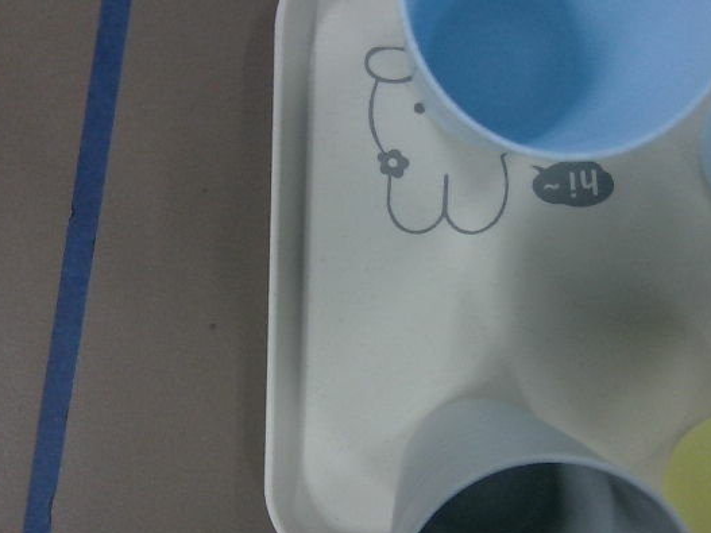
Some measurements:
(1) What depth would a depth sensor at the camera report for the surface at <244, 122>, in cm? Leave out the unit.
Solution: 21.6
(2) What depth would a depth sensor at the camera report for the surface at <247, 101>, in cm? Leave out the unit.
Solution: 21.5
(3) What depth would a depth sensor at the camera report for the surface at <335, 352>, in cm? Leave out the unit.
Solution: 22.2
